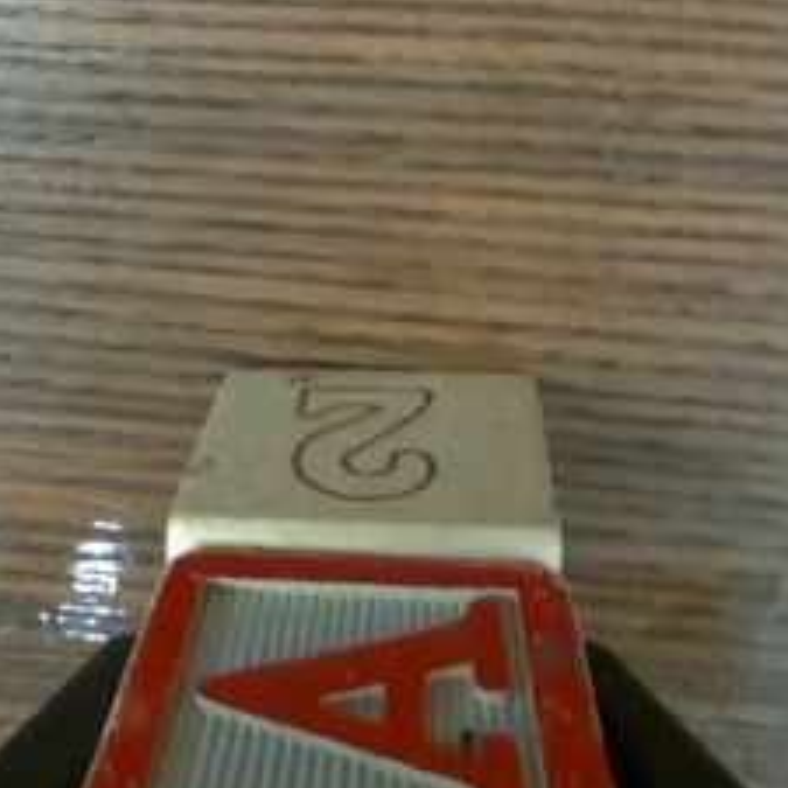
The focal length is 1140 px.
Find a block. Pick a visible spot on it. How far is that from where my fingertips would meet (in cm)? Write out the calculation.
Where the fingertips would meet: pixel (361, 694), depth ≈ 9.5 cm
Block: pixel (348, 765), depth ≈ 6.9 cm
Ahead = object depth - fingertip depth = 6.9 - 9.5 = -2.6 cm
Right of the fingertips ≈ -0.1 cm
Down from the fingertips ≈ -0.5 cm
Total distance = sqrt(ahead^2 + right^2 + down^2) = sqrt((-2.6)^2 + (-0.1)^2 + (-0.5)^2) = 2.6 cm
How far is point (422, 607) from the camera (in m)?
0.082
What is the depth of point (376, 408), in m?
0.106
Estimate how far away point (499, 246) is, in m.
0.108
